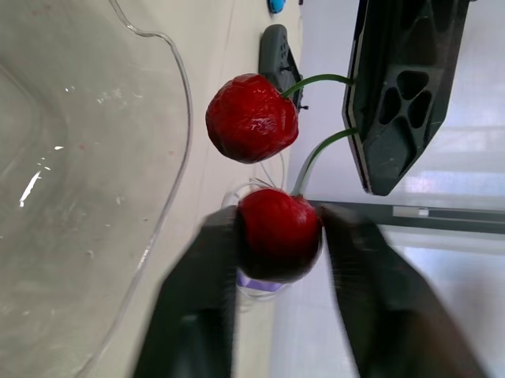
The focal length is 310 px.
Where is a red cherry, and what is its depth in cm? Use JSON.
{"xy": [251, 121], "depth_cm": 9.5}
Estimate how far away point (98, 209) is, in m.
0.190
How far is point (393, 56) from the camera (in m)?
0.079
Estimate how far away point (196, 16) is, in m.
0.294
